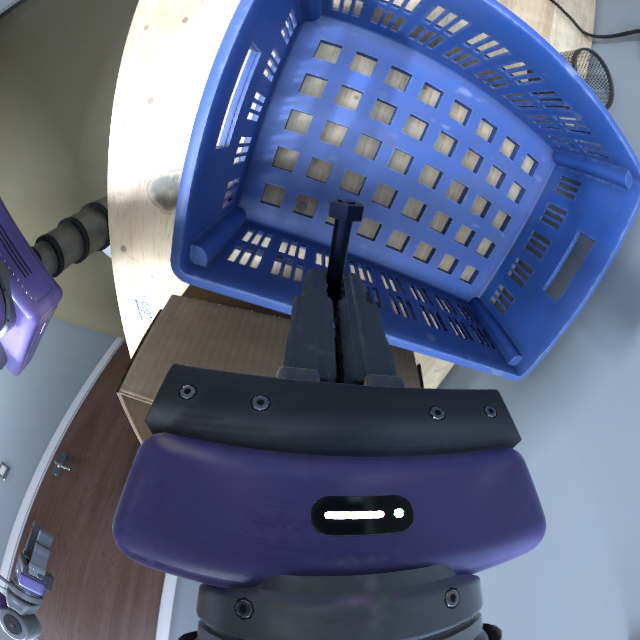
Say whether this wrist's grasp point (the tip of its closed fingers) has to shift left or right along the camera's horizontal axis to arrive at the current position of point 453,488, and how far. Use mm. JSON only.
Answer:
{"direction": "right", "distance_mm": 22}

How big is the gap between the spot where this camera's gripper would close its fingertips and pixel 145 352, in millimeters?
177

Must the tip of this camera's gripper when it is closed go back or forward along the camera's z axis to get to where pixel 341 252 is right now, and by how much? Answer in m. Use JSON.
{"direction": "back", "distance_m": 0.024}

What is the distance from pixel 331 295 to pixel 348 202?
0.048 m

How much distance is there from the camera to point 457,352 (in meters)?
0.258

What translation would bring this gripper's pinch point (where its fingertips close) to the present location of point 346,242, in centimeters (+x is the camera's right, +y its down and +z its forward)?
(0.7, -2.1, -2.6)

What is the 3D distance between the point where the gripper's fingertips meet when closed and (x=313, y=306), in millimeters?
42

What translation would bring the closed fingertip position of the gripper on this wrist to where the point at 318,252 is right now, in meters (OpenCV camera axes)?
(-0.008, -0.071, 0.194)

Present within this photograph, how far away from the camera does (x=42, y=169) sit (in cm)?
90.8

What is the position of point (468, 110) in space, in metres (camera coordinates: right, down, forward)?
(0.185, -0.261, 0.245)

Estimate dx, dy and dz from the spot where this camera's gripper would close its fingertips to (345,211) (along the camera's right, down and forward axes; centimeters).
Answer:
(0.5, -3.2, -3.9)

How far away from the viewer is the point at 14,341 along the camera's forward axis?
322mm

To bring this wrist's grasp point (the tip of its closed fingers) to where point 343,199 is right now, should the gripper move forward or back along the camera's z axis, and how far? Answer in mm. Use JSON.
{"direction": "back", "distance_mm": 35}

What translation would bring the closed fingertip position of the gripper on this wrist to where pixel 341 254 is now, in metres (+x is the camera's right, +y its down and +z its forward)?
(0.004, -0.016, -0.023)

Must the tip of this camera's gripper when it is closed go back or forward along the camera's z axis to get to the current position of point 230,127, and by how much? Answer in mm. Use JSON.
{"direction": "forward", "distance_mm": 36}

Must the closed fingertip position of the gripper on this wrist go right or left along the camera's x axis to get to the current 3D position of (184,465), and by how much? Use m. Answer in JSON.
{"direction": "left", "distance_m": 0.032}

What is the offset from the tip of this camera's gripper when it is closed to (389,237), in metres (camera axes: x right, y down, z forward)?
(0.084, -0.092, 0.192)

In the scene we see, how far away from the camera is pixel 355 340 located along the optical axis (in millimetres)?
100
